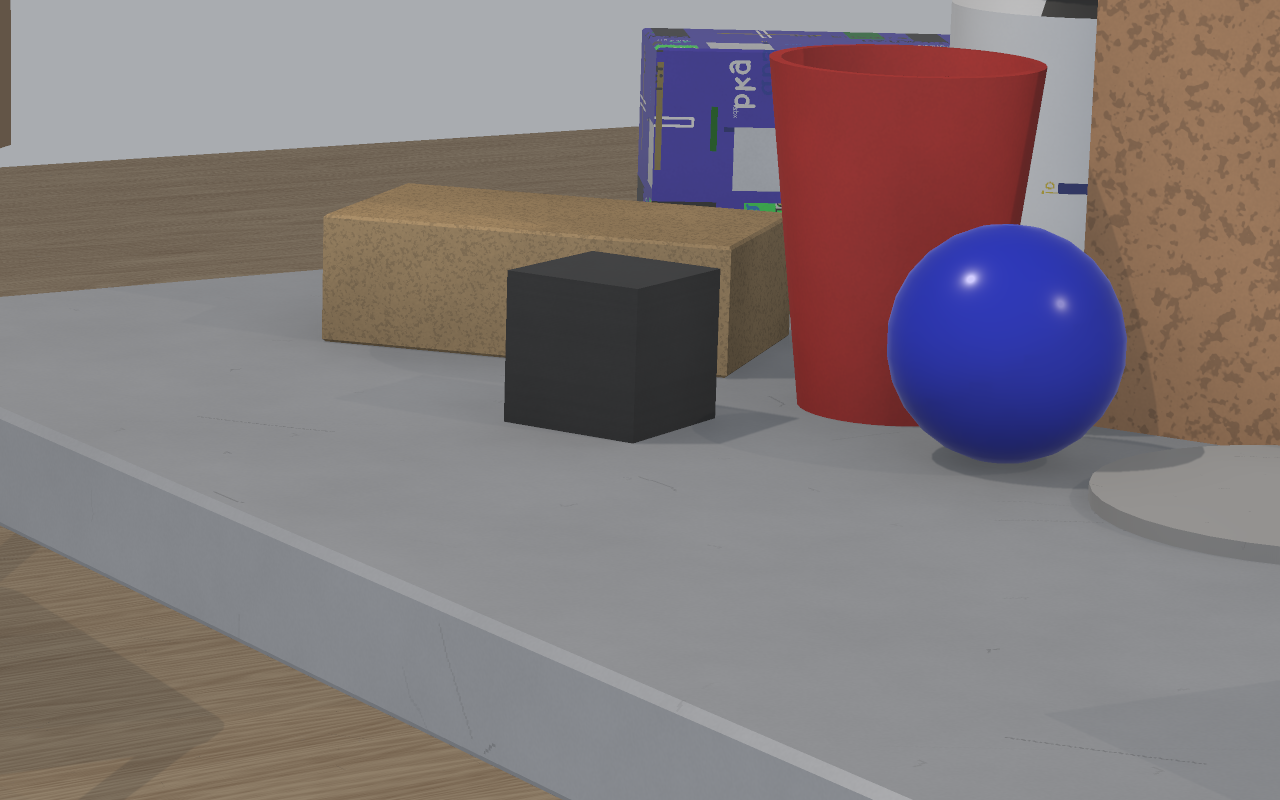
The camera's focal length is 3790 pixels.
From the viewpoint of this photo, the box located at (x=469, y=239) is 100.3 cm away.
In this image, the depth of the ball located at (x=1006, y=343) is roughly 87.0 cm.
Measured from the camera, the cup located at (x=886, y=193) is 91.9 cm away.
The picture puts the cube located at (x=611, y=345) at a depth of 90.8 cm.
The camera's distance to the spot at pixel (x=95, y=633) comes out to 323.3 cm.
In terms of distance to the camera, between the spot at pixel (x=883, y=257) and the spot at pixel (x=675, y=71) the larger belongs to the spot at pixel (x=675, y=71).
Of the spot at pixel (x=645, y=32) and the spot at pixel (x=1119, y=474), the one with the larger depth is the spot at pixel (x=645, y=32).
